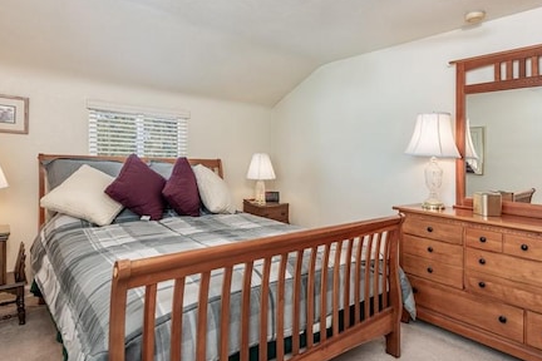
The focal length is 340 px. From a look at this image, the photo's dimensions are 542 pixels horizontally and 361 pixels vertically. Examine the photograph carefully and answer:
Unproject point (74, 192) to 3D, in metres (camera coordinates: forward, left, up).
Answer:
(2.81, 1.55, -0.08)

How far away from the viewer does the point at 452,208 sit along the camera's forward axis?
8.74 ft

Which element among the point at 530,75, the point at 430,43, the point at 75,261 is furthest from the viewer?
the point at 430,43

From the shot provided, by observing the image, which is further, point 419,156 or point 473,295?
point 419,156

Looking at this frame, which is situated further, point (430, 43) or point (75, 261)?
point (430, 43)

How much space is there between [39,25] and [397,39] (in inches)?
117

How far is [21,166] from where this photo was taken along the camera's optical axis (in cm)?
311

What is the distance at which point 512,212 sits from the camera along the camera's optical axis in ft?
7.83

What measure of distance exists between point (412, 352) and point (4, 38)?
3744 mm

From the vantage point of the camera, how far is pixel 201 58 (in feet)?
11.1

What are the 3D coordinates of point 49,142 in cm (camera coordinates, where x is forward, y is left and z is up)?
(322, 202, 37)

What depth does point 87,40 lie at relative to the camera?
2853 mm

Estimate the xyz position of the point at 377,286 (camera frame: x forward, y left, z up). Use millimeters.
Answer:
(2029, -645, -627)

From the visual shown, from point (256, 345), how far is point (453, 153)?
2.06 meters

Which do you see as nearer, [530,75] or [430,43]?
[530,75]

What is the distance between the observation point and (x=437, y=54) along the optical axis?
2.83 meters

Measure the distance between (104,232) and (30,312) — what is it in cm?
100

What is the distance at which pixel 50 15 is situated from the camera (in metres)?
2.56

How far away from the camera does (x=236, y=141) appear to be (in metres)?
4.43

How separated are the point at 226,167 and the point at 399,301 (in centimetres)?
279

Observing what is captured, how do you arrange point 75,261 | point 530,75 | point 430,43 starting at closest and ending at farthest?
1. point 75,261
2. point 530,75
3. point 430,43

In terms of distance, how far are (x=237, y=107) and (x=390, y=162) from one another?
213 centimetres

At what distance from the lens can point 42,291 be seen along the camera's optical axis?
2.52 m
